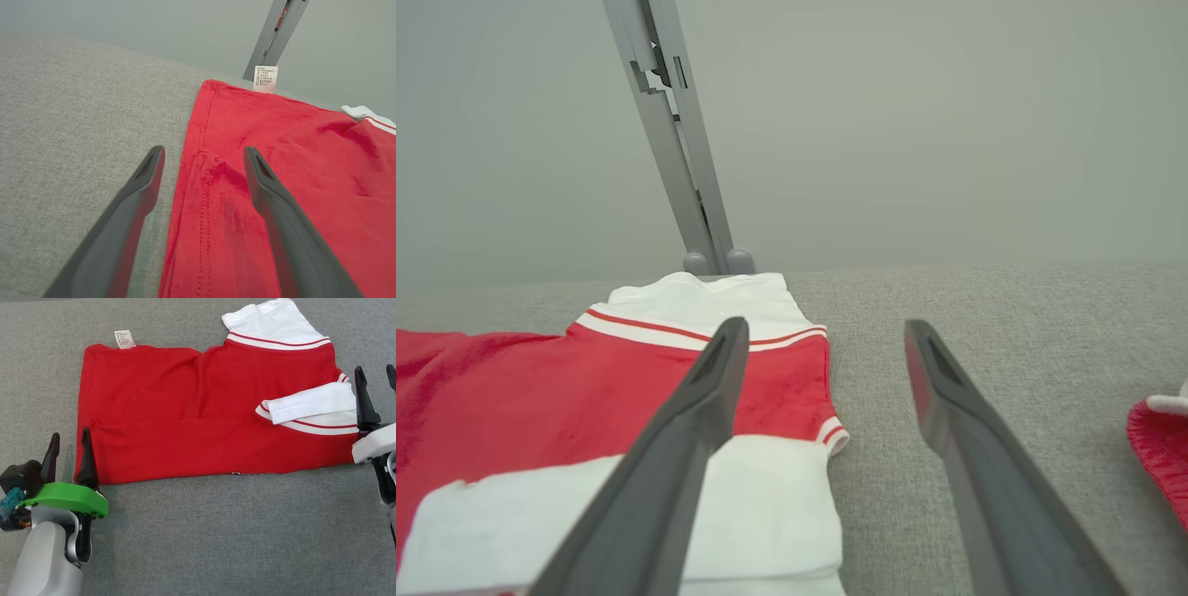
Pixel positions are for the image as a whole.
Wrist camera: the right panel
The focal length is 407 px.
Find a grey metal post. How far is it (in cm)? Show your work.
Position in the image: (672, 125)
Opposite edges: (649, 145), (704, 128)
Size in pixels = √((704 - 649)² + (145 - 128)²) = 58 px
Actual size ≈ 7.8 cm
Depth = focal length × actual size / size in pixels = 407 × 7.8 / 58 = 54.7 cm
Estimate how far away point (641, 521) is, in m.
0.061
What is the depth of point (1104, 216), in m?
0.552
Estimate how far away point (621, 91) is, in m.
0.513
